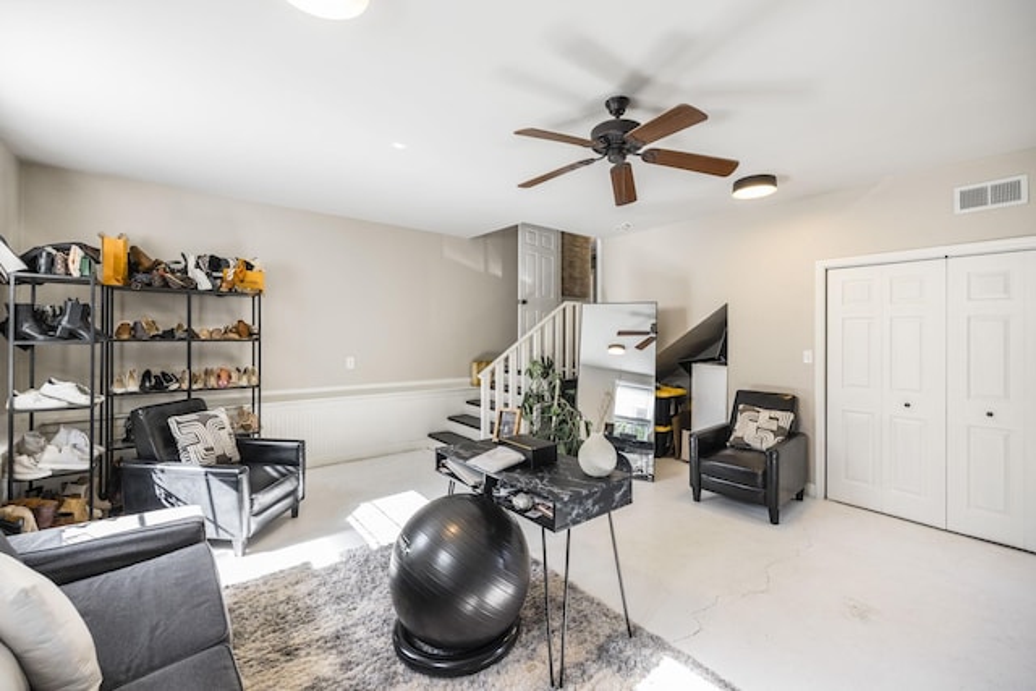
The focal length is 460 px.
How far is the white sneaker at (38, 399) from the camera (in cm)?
276.4
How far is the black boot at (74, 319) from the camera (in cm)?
289.3
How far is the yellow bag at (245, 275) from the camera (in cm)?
384.3
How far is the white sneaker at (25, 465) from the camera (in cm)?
271.7
